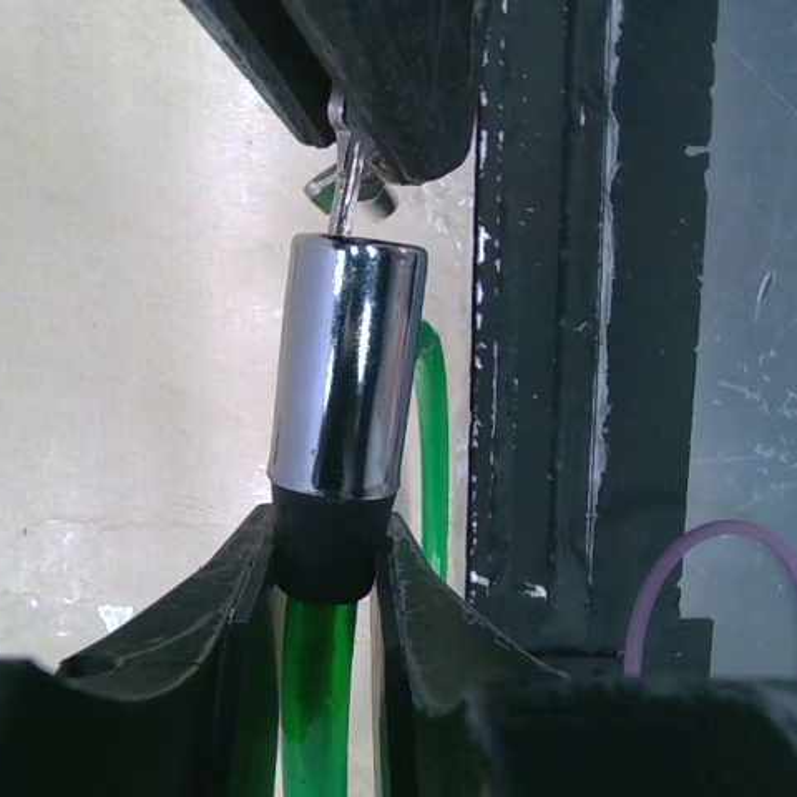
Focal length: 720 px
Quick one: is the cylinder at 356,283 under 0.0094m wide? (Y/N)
N
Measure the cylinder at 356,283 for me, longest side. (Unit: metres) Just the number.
0.039
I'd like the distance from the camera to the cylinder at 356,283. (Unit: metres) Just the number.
0.103
